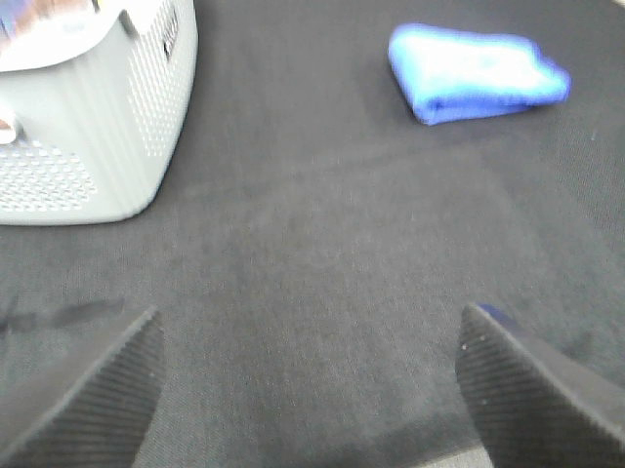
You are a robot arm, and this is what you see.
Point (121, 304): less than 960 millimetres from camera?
Yes.

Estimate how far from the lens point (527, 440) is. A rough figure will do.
Approximately 89 millimetres.

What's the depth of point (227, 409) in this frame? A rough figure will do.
Approximately 356 millimetres.

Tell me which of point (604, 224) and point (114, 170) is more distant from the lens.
Point (604, 224).

